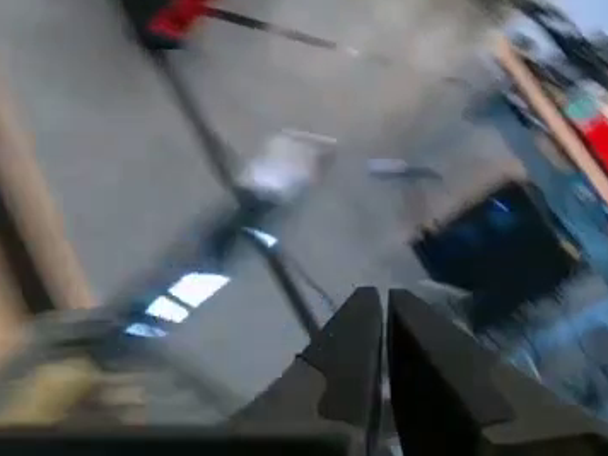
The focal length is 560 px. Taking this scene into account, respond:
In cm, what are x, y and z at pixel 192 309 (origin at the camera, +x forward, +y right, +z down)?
(134.4, -26.5, 19.5)

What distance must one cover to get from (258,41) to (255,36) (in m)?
0.037

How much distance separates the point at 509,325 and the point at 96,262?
1675mm

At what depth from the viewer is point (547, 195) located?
2.204 metres

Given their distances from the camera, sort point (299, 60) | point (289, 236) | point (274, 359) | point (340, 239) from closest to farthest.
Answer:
point (274, 359)
point (289, 236)
point (340, 239)
point (299, 60)

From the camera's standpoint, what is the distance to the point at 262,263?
1594mm

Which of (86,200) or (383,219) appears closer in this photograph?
(86,200)

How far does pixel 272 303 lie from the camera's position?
5.028 ft

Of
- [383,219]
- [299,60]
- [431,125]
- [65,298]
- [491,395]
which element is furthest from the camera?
[431,125]

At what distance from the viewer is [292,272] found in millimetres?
1661

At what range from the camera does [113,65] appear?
162.9cm

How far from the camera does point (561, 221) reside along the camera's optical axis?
209.5cm

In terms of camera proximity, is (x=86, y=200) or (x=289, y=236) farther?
(x=289, y=236)

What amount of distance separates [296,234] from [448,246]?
0.743 meters

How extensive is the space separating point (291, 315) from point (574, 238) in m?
1.187

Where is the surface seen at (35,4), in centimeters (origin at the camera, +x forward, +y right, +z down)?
(154.8, -73.8, -61.6)

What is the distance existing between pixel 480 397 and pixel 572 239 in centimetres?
218.8

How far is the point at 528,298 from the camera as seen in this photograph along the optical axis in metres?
2.041

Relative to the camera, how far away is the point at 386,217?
2236 millimetres

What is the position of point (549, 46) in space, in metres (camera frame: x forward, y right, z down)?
(2.222, 1.014, -0.749)

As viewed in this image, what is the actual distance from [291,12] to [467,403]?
9.497ft

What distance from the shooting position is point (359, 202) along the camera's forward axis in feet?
7.072

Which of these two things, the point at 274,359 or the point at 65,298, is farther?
the point at 274,359
